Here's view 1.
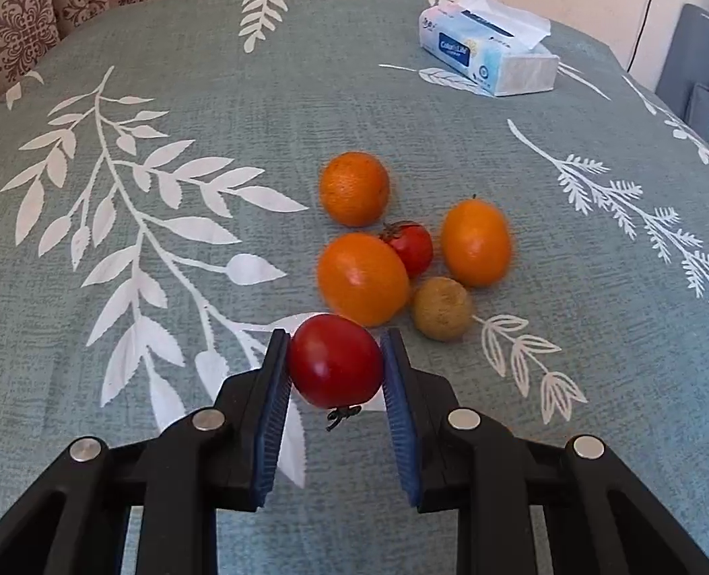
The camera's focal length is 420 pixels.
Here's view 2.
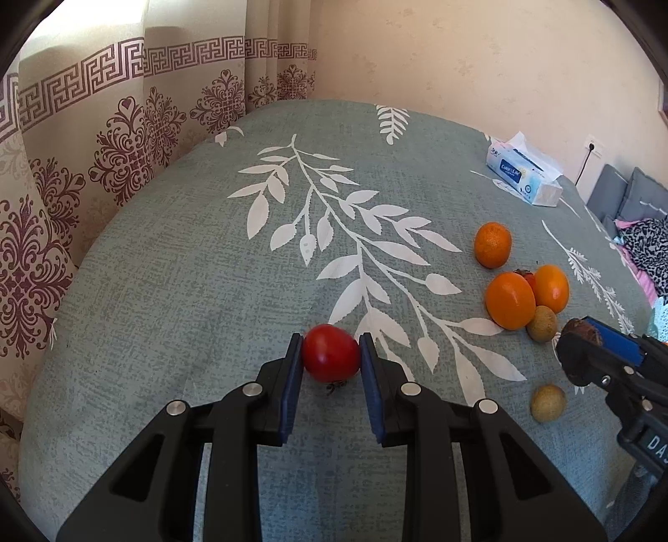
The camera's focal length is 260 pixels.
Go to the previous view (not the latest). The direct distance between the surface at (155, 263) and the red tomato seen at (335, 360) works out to 131 millimetres.
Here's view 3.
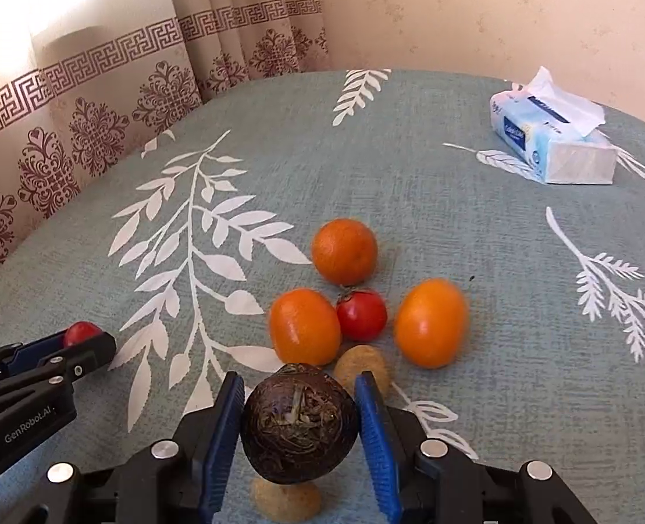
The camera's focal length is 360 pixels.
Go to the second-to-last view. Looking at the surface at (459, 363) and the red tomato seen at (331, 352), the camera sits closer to the red tomato seen at (331, 352).
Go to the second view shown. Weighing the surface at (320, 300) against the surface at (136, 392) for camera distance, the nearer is the surface at (136, 392).
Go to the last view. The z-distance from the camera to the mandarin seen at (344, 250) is 197 millimetres.
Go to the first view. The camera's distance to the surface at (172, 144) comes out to 247 millimetres.
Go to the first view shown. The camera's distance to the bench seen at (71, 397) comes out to 145 millimetres.
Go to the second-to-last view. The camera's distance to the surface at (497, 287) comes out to 150 millimetres.
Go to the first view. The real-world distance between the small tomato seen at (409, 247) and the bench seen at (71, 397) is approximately 168 millimetres.
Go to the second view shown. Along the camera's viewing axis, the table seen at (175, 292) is 140 millimetres out.
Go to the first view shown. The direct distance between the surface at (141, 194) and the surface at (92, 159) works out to 57 millimetres.
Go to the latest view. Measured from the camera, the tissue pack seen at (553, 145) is 244 millimetres away.
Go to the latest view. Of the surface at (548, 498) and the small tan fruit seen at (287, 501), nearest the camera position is the surface at (548, 498).
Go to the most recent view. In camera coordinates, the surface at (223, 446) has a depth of 81 millimetres.
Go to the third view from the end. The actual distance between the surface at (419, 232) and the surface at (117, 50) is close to 380 millimetres.
